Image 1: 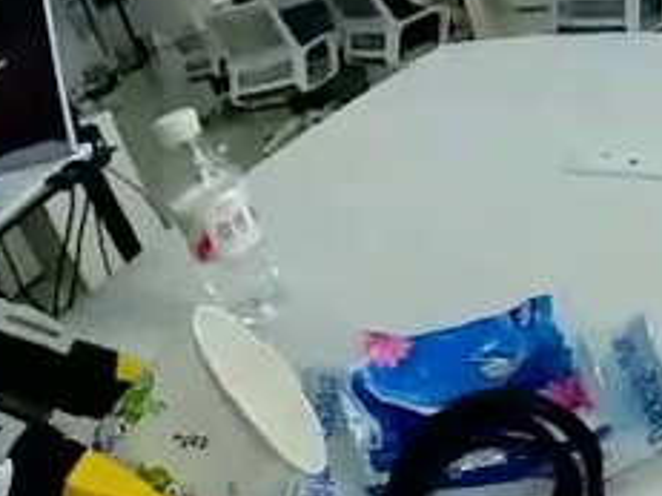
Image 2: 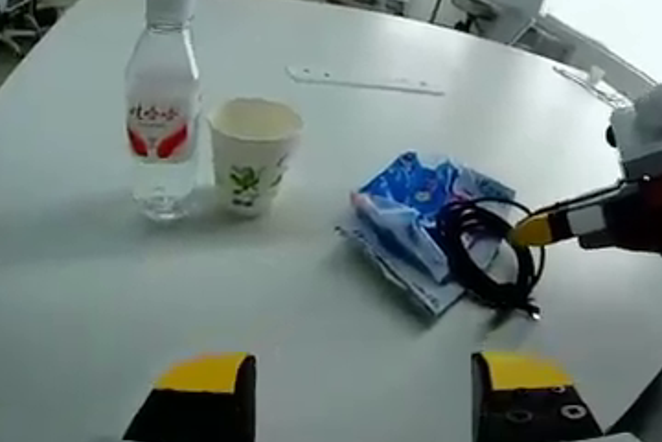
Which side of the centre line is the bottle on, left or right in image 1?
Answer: Left
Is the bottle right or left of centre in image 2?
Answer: Left
